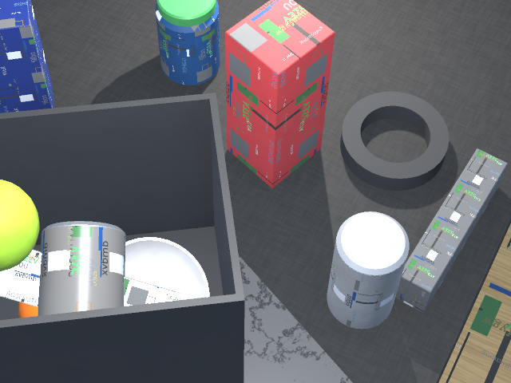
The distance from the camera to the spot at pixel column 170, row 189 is 0.981 m.
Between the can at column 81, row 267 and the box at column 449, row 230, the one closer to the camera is the can.
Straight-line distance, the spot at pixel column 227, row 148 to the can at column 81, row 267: 0.297 m.
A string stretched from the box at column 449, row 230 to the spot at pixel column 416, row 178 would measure 0.086 m.
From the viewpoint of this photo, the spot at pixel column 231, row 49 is 0.958 m away.
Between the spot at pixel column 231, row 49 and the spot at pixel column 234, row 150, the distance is 0.164 m.
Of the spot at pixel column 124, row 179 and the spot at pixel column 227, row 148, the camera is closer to the spot at pixel column 124, row 179.
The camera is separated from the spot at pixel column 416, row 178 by 1.068 m.
